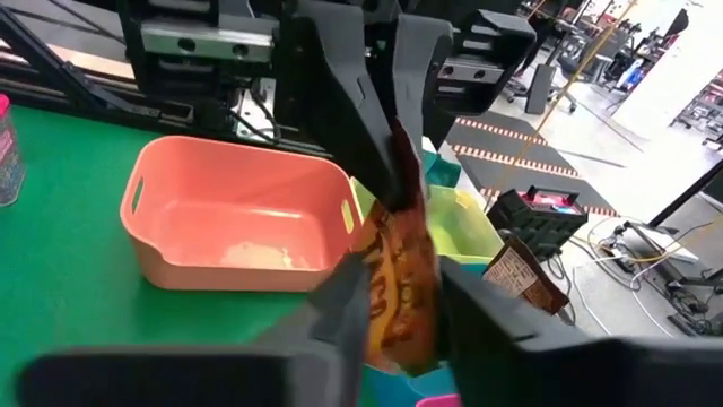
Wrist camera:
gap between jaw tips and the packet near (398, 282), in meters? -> 0.007 m
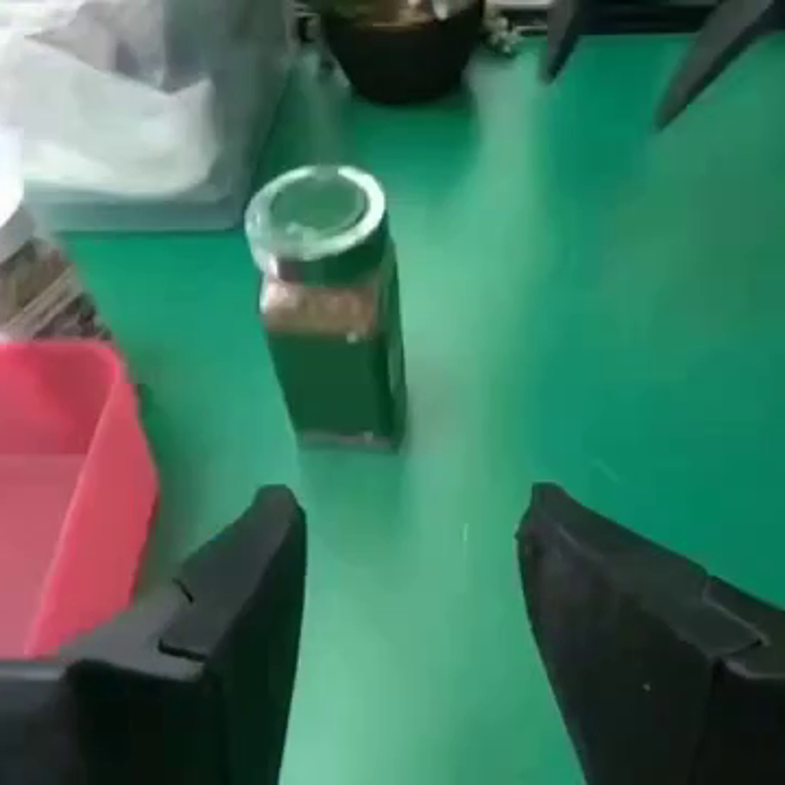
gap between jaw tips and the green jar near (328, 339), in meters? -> 0.130 m
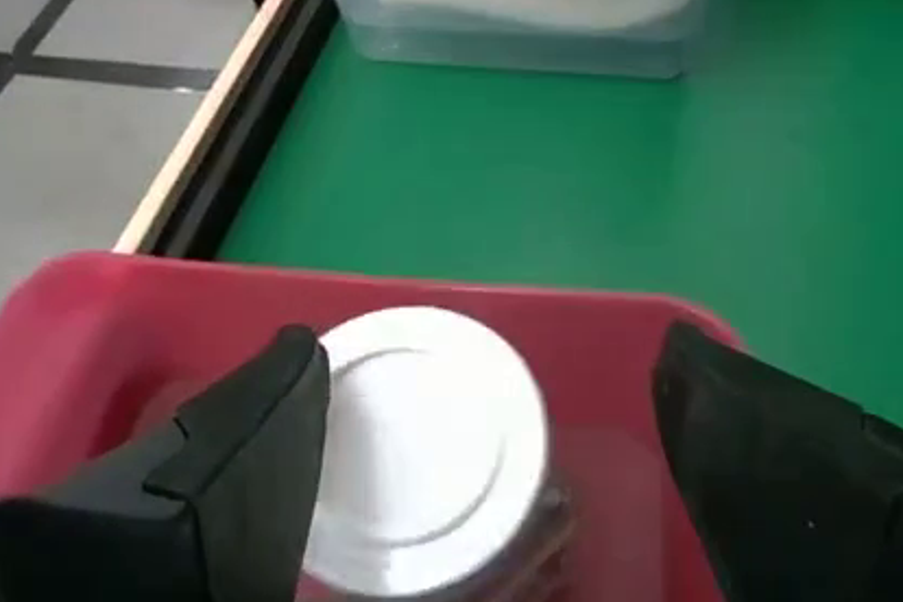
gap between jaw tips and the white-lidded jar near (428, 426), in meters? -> 0.015 m
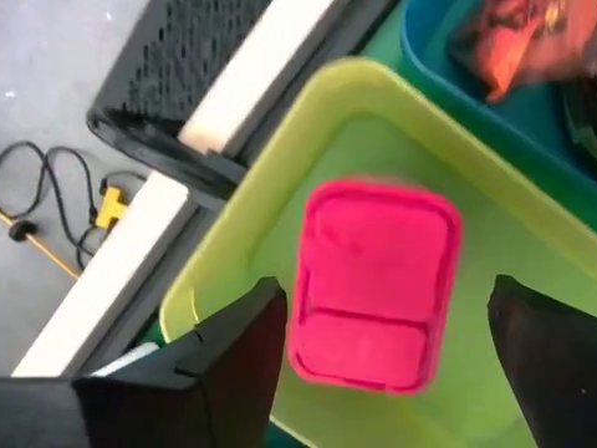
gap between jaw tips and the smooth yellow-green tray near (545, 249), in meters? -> 0.124 m
